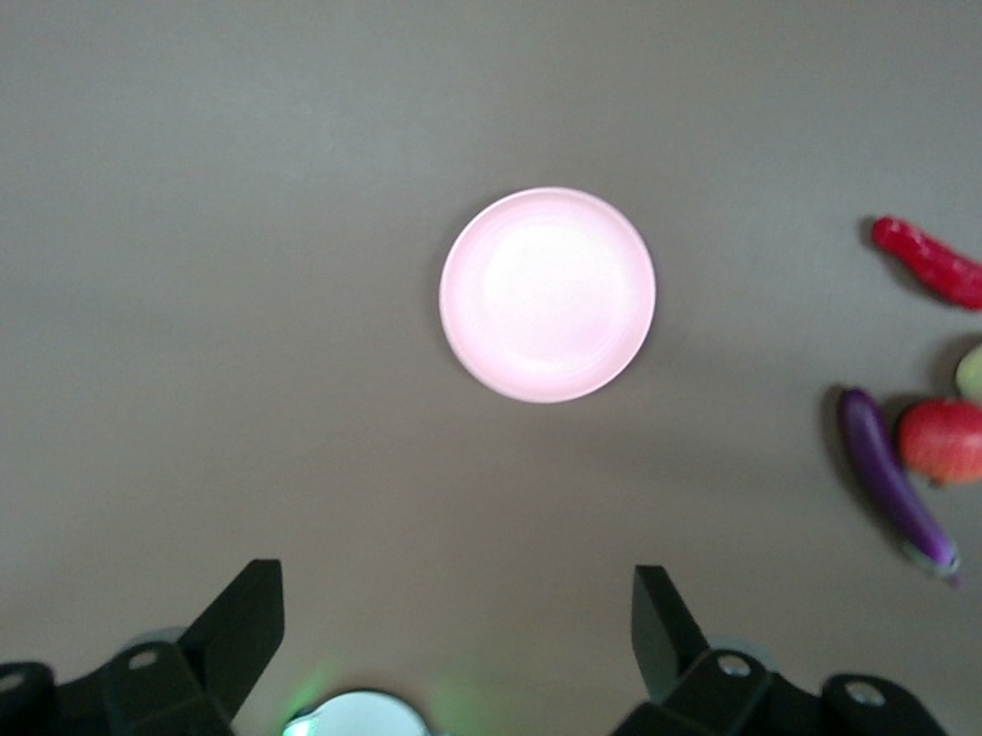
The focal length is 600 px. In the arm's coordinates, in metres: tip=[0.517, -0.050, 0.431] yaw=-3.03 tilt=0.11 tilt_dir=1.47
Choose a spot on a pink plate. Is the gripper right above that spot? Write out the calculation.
Pink plate: pixel (547, 284)
Spot straight below the gripper: (495, 352)
Offset right in the picture: about 0.050 m
Offset up in the picture: about 0.064 m
Picture right, in the arm's axes = (cos(yaw), sin(yaw)) = (cos(-3.03), sin(-3.03)) = (-0.994, -0.111)
Picture up, in the arm's axes = (-sin(yaw), cos(yaw)) = (0.111, -0.994)
Move = offset right * picture right + offset up * picture up = 0.050 * (-0.994, -0.111) + 0.064 * (0.111, -0.994) = (-0.043, -0.069) m
Goal = tip + move = (0.517, -0.050) + (-0.043, -0.069) = (0.474, -0.119) m
Length of the move = sqrt((-0.043)^2 + (-0.069)^2) = 0.081 m
Lined up (within 0.02 m)? 0.081 >= 0.02, so no
